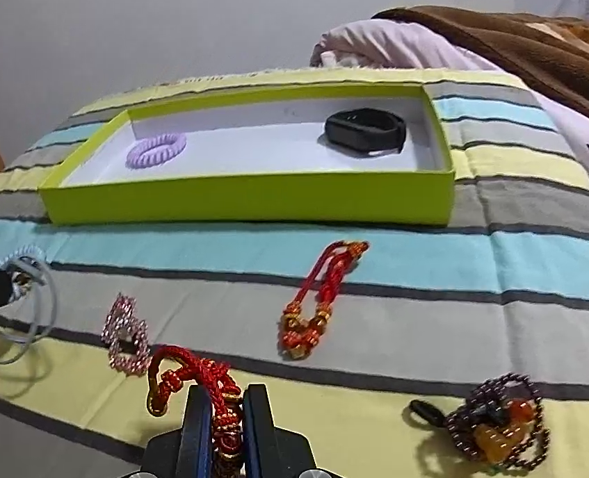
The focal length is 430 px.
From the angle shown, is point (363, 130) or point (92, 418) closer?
point (92, 418)

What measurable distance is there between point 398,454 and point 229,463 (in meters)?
0.07

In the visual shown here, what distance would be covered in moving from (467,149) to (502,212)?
0.268ft

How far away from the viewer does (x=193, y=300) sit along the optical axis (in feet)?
0.70

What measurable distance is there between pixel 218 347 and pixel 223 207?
0.317ft

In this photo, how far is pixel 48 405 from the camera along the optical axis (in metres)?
0.17

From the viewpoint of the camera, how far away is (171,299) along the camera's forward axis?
215 millimetres

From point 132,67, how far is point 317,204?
4.122ft

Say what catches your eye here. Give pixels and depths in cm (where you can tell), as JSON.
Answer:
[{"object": "pink beaded bracelet", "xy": [127, 345]}, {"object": "black wristband", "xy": [366, 132], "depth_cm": 29.7}, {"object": "red braided bracelet", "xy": [215, 383]}, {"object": "purple coil tie", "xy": [156, 149]}, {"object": "lime-green tray", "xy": [246, 200], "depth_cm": 24.9}, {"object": "grey-blue hair tie", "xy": [17, 325]}]

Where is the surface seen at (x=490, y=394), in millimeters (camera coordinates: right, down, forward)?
(71, 52, 133)

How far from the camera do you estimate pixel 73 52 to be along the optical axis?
1150mm

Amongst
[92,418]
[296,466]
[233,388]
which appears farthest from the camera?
[92,418]

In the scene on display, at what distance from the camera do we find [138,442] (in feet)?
0.49

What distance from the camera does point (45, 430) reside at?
15.4 centimetres

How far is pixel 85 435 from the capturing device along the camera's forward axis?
5.98 inches

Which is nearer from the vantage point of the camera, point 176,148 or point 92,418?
point 92,418

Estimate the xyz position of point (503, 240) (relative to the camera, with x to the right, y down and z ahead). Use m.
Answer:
(0.117, -0.002, 0.220)

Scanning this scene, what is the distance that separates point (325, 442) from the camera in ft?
0.48
